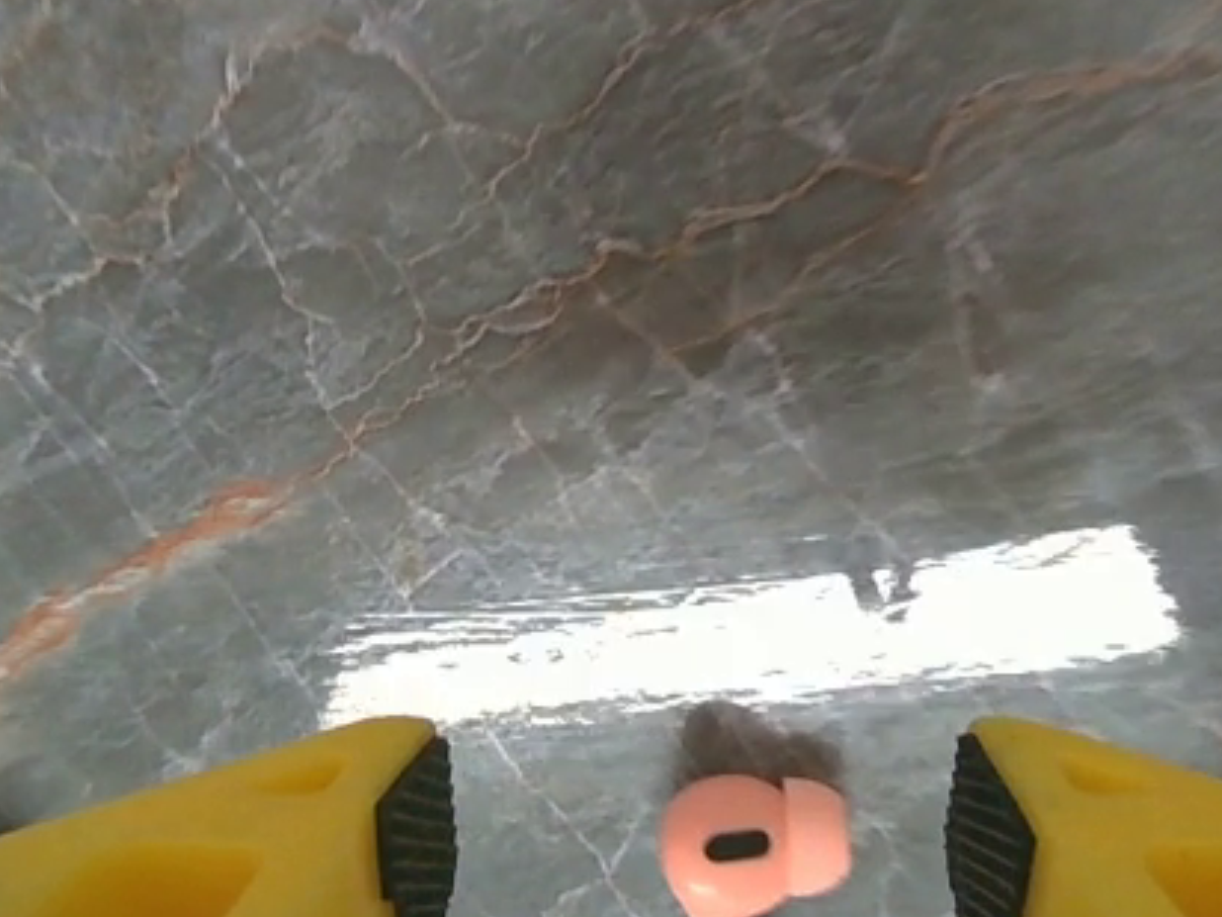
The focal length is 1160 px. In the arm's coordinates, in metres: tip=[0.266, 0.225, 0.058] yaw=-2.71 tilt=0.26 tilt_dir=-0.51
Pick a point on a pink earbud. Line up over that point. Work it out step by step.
Pink earbud: at (748, 847)
Spot straight below the gripper: (754, 564)
Error right in the picture ≈ 0.001 m
Error up in the picture ≈ -0.029 m
Picture right, in the arm's axes = (cos(yaw), sin(yaw)) = (cos(-2.71), sin(-2.71)) = (-0.908, -0.418)
Picture up, in the arm's axes = (-sin(yaw), cos(yaw)) = (0.418, -0.908)
Move = error right · picture right + error up · picture up = 0.001 · (-0.908, -0.418) + (-0.029) · (0.418, -0.908) = (-0.013, 0.026) m
Goal = tip + move = (0.266, 0.225) + (-0.013, 0.026) = (0.253, 0.251) m
Distance to move = √((-0.013)² + 0.026²) = 0.029 m
Lined up before moving (within 0.02 m)? 0.029 ≥ 0.02, so no
